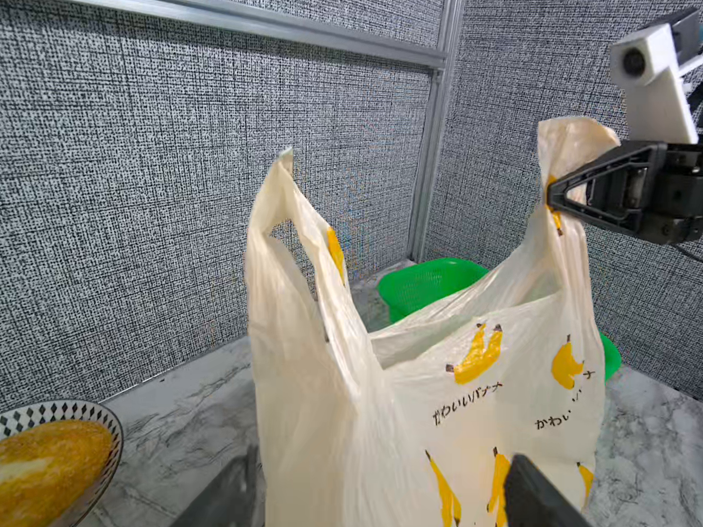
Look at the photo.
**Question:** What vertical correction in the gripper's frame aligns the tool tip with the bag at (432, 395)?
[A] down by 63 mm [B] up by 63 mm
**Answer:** A

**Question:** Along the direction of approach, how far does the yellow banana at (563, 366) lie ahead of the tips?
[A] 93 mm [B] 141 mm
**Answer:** B

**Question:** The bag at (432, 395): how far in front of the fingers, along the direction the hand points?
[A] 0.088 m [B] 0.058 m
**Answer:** A

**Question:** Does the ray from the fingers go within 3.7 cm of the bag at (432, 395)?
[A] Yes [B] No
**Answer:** B

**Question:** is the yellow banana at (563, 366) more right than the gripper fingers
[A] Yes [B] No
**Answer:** A

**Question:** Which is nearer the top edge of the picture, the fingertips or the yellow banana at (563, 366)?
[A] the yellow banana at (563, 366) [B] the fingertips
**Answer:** A

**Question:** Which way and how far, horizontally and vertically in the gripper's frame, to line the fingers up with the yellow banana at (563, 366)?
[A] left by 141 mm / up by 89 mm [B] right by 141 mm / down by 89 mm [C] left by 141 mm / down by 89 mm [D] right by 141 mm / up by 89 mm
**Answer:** B

